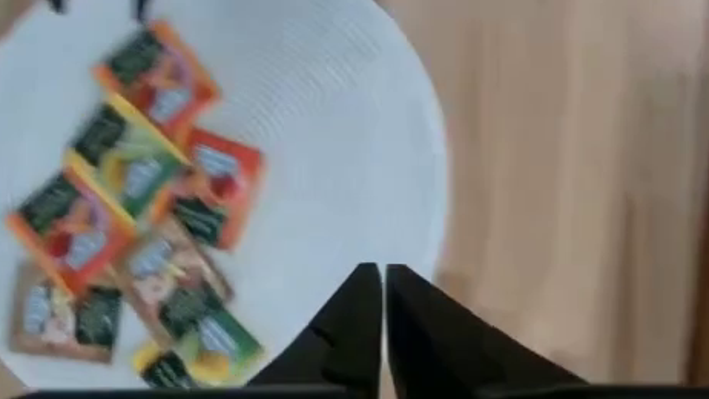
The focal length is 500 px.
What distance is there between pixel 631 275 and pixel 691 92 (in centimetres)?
13.5

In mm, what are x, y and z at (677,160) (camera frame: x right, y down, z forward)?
(223, -27, 347)

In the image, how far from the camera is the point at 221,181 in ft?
1.140

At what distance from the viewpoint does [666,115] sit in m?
0.350

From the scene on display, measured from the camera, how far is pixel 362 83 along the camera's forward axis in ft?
1.172

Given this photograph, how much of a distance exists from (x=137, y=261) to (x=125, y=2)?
0.193 meters

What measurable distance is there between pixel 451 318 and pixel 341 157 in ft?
0.921

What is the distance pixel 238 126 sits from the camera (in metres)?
0.357

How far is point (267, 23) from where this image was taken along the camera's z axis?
36.2cm

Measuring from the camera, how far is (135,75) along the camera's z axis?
1.175ft

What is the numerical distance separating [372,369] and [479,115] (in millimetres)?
314

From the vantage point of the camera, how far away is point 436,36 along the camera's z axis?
0.360 meters

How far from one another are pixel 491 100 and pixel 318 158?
0.130 metres

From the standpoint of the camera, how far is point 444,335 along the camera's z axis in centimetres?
7.2

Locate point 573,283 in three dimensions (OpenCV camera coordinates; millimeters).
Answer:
(149, 57, 343)

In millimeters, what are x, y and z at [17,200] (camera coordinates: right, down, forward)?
(-248, 1, 356)

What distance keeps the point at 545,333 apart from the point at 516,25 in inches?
8.56

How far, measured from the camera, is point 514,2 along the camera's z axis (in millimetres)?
360
